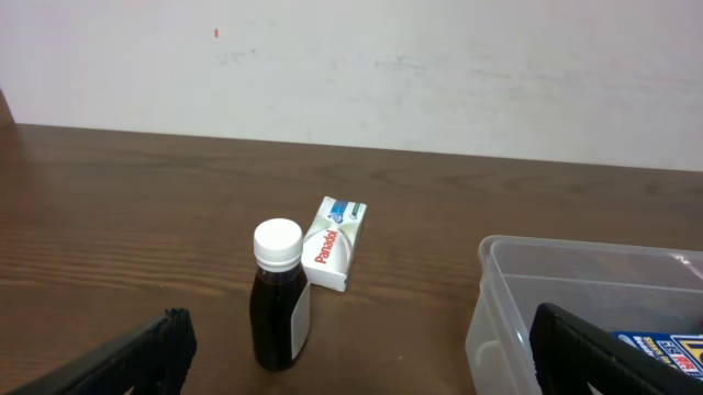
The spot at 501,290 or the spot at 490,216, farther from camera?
spot at 490,216
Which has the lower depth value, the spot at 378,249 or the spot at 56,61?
spot at 378,249
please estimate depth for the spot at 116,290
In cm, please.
31
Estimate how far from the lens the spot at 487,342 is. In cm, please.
23
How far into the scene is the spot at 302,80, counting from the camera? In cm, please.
56
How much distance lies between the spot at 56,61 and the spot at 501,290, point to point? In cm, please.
70
